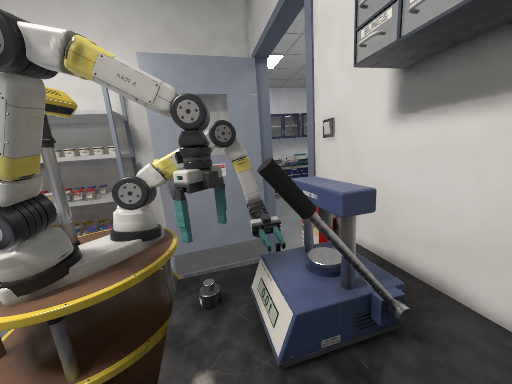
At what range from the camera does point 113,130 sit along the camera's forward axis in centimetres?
158.0

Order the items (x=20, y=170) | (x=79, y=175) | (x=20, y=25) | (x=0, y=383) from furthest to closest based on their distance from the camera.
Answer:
(x=79, y=175) → (x=0, y=383) → (x=20, y=170) → (x=20, y=25)

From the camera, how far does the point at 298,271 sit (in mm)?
515

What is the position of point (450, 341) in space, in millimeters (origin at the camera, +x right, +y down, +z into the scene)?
(412, 317, 433)

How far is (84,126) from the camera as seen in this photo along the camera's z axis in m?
1.857

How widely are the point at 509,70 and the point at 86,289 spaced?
1.066m

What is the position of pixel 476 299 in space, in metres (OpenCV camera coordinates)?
(0.539, 0.263, 0.499)

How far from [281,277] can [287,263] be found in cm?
6.4

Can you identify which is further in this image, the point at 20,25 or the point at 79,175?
the point at 79,175

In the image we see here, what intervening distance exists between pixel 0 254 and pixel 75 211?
1864 millimetres

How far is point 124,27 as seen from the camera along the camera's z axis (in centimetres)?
180.3

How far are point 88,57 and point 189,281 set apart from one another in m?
0.653

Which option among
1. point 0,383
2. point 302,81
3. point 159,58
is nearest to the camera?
point 0,383

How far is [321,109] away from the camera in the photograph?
1.021 meters

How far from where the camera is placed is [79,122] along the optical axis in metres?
1.805

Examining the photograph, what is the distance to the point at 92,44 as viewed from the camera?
381 mm

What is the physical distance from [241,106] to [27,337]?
1942 millimetres

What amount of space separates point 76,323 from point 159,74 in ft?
5.878

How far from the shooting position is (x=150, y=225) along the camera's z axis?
74.8 centimetres

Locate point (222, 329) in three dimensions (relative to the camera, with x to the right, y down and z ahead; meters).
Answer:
(-0.083, 0.340, 0.505)

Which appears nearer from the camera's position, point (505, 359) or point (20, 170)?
point (505, 359)

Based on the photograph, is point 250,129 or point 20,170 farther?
point 250,129

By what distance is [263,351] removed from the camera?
442 mm
